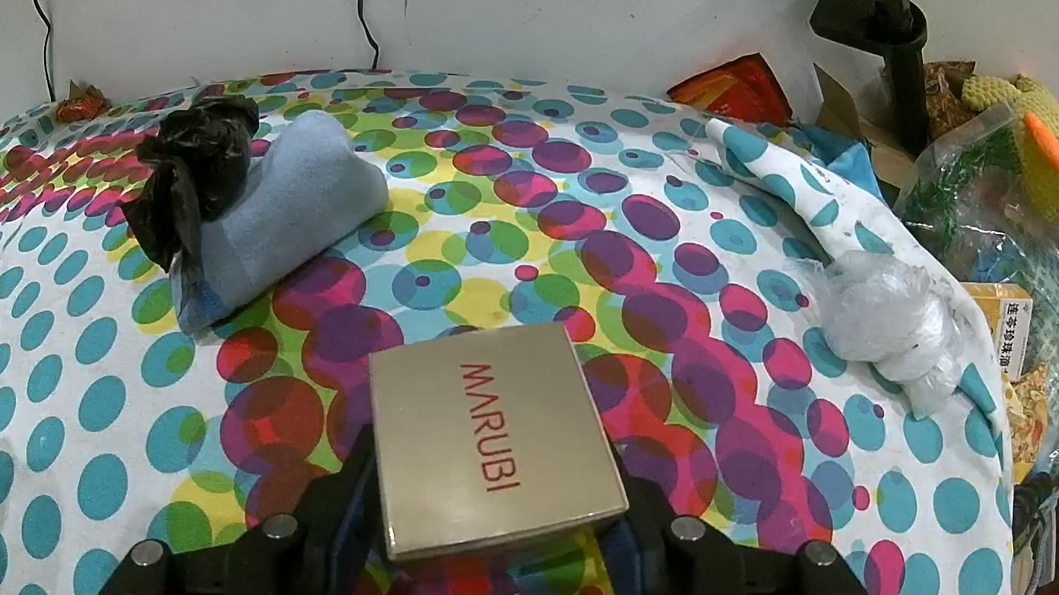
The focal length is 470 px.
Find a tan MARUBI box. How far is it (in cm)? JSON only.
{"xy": [492, 444], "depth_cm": 8.4}
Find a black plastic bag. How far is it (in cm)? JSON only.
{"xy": [196, 156], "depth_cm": 12.6}
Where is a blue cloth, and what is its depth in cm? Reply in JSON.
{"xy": [310, 191], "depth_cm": 15.3}
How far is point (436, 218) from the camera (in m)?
0.19
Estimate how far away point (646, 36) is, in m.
0.25
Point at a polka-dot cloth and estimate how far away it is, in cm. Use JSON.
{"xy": [192, 434], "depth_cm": 12.5}
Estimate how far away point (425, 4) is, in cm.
25.4
